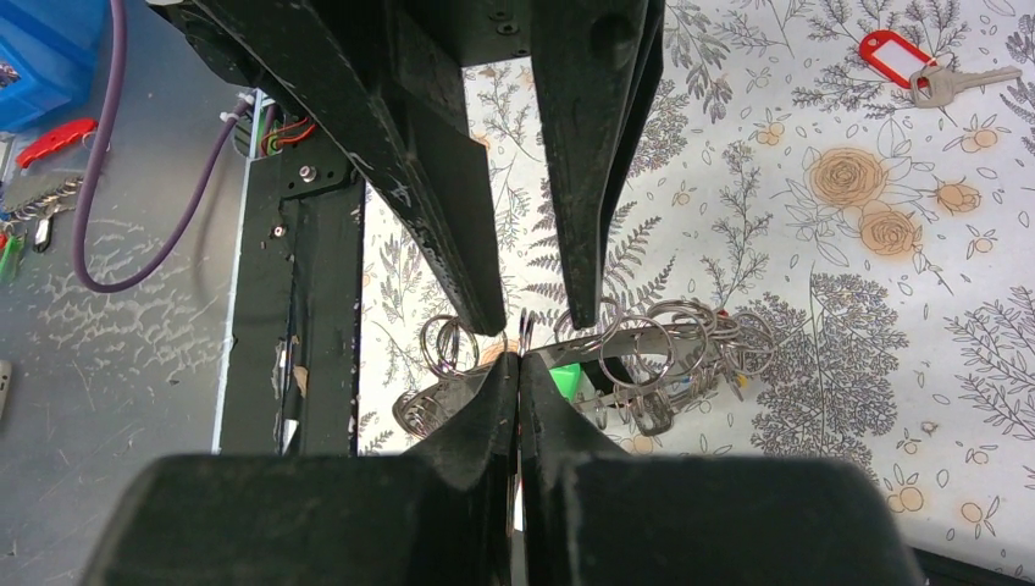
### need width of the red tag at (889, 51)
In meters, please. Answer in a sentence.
The estimated width of the red tag at (889, 51) is 0.025 m.

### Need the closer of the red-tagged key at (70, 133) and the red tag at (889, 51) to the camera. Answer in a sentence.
In this photo, of the red-tagged key at (70, 133) and the red tag at (889, 51), the one closer to the camera is the red tag.

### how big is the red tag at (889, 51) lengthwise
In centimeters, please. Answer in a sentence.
Judging from the image, the red tag at (889, 51) is about 3.8 cm long.

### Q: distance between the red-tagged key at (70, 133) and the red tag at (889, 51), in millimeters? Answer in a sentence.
The red-tagged key at (70, 133) and the red tag at (889, 51) are 774 mm apart.

